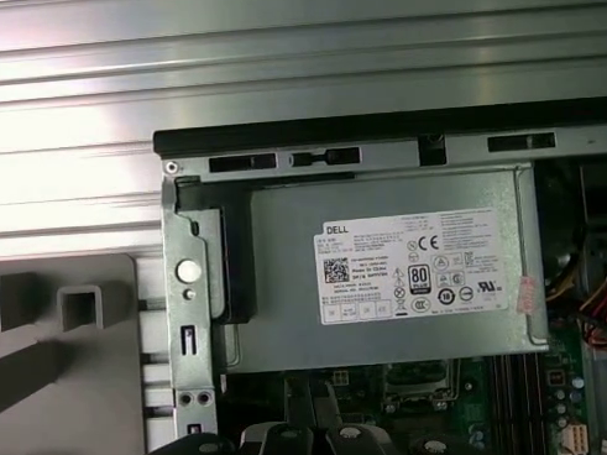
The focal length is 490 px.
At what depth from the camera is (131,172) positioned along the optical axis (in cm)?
36.2

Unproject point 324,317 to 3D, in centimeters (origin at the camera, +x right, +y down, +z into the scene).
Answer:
(0.9, 3.7, 20.5)

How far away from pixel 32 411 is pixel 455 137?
0.349 m

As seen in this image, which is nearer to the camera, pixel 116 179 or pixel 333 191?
pixel 333 191

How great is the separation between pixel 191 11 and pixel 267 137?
0.226 m

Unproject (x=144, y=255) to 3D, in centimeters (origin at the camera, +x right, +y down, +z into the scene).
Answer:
(-12.0, 2.1, 36.2)

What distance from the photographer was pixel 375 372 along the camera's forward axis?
34.2cm

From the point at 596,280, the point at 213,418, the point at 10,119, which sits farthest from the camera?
the point at 10,119

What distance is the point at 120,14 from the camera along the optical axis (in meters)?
0.363

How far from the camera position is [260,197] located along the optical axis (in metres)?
0.204

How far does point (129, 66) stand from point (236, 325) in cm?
25.2

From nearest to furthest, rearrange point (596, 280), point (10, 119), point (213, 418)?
point (213, 418), point (596, 280), point (10, 119)

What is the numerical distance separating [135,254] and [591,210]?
0.291 m

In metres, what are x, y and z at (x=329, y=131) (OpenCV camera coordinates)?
(0.010, -0.038, 0.195)

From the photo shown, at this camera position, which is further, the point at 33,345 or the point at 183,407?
the point at 33,345

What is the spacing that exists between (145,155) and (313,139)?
0.209 meters

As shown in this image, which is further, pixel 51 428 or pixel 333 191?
pixel 51 428

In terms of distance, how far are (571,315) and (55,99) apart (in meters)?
0.400

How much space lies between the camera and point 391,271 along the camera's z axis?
0.676 ft

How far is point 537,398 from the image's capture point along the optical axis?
34.4 cm

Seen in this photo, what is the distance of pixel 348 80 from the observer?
0.368 metres

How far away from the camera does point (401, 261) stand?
0.206m

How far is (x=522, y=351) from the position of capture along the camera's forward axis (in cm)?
20.8
